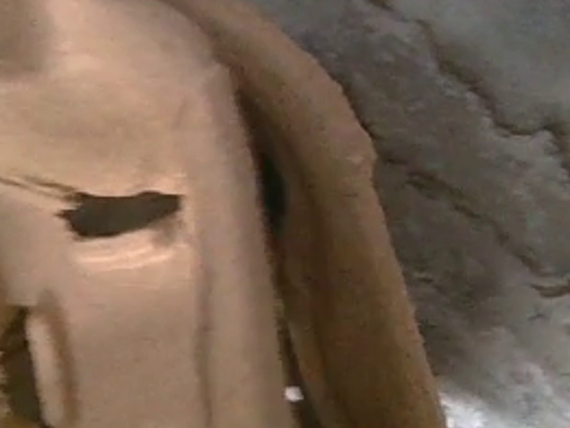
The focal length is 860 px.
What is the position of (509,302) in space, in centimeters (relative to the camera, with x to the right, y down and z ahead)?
(3.0, 1.2, 11.9)

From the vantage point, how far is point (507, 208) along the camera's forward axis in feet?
0.374

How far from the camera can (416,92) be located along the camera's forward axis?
0.118 m

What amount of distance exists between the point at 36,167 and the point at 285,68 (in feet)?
0.107

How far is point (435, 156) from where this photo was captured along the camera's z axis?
0.392 ft

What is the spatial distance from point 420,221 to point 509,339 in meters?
0.020

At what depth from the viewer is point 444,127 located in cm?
11.7

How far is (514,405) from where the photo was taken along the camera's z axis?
125mm

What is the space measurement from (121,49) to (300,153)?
0.023 meters

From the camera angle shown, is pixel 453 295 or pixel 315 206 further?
pixel 453 295

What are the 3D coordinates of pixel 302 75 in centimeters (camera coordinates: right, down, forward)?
(0.2, -1.6, 9.6)

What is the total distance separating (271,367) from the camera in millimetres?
89

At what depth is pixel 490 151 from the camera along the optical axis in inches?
4.44

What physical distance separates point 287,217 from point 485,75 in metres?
0.032

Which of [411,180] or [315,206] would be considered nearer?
[315,206]

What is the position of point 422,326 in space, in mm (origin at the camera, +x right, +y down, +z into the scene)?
(21, 17, 132)

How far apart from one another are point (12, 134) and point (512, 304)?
0.070 m

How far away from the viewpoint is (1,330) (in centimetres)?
12.9

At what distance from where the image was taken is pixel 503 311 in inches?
4.73
